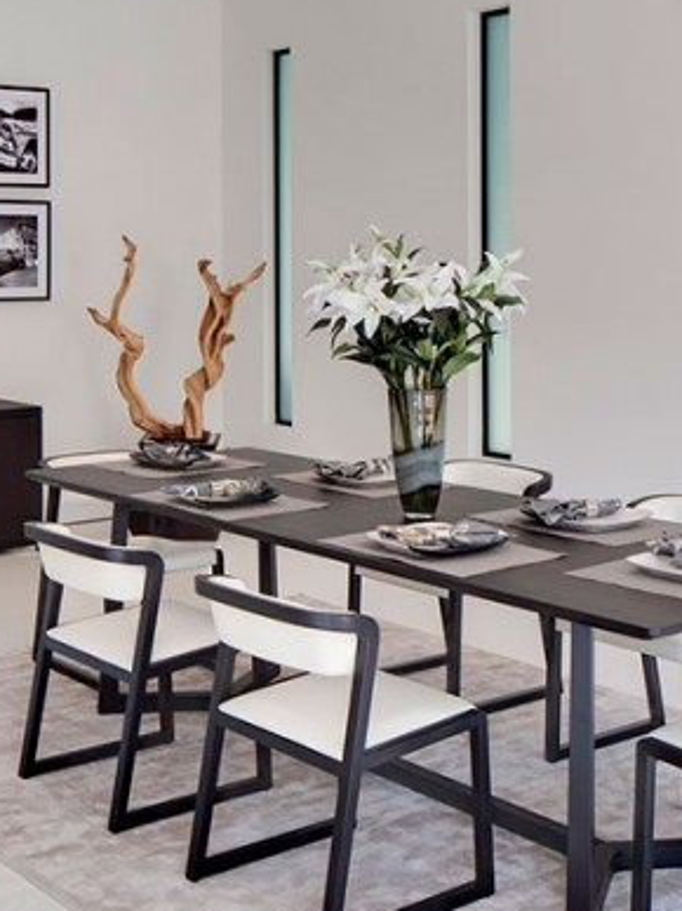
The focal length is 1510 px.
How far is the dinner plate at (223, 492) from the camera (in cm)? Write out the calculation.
Opposite edges: (170, 496), (274, 486)
Real size ≈ 32.2 cm
Apparent size = √((274 - 170)² + (496 - 486)²) = 104 px
Distance from the camera = focal length × real size / apparent size = 1510 × 32.2 / 104 = 467.5 cm
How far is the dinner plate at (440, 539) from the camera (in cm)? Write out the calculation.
Opposite edges: (372, 537), (510, 538)
Real size ≈ 35.8 cm
Apparent size = √((510 - 372)² + (538 - 537)²) = 138 px
Distance from the camera = focal length × real size / apparent size = 1510 × 35.8 / 138 = 391.7 cm
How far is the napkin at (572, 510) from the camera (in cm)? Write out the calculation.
Opposite edges: (520, 505), (623, 509)
Real size ≈ 29.0 cm
Apparent size = √((623 - 520)² + (509 - 505)²) = 103 px
Distance from the camera = focal length × real size / apparent size = 1510 × 29.0 / 103 = 425.1 cm
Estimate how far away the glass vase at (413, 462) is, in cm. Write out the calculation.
Opposite edges: (417, 388), (417, 519)
Real size ≈ 37.3 cm
Apparent size = 519 - 388 = 131 px
Distance from the camera = focal length × real size / apparent size = 1510 × 37.3 / 131 = 429.9 cm
